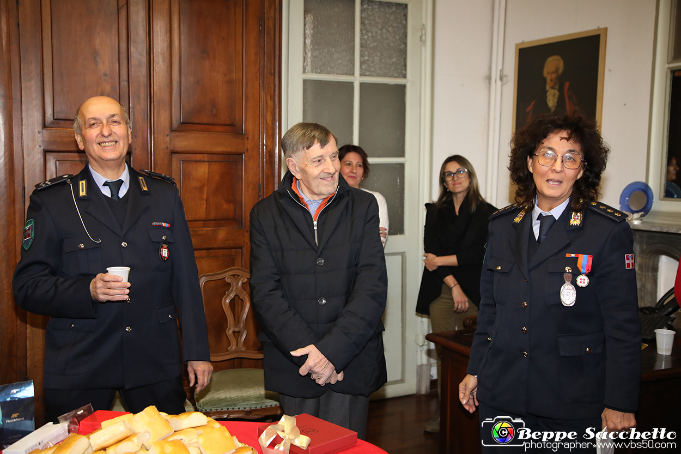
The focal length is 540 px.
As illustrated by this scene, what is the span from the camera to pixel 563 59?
3.76m

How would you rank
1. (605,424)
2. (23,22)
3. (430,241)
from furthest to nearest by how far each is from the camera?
(430,241)
(23,22)
(605,424)

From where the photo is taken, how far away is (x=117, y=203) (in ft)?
6.73

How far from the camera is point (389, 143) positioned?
3.93 metres

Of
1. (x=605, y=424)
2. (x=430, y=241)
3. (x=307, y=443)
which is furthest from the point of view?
(x=430, y=241)

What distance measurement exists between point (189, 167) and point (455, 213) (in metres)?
1.71

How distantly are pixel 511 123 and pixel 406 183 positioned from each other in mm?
938

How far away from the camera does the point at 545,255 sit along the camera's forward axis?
1771mm

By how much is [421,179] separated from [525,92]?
3.28ft

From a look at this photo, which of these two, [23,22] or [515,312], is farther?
[23,22]

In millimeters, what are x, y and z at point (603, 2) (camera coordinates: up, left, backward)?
(1459, -1717, -3514)

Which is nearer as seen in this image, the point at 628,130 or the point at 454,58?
the point at 628,130

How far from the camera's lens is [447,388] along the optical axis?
2.62 metres

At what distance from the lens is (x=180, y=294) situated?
83.4 inches

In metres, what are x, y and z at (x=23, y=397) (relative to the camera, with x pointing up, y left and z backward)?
(-0.41, 0.77, -1.31)

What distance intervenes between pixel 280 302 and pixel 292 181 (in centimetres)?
50

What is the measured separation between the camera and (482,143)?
4.23 m

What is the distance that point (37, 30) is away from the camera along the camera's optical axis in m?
2.94

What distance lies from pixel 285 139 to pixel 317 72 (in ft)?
5.75

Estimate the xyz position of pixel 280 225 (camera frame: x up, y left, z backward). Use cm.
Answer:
(0, 23, -204)

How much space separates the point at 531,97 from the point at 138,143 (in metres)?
2.74

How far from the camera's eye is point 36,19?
2.93 metres

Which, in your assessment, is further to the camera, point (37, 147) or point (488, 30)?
point (488, 30)
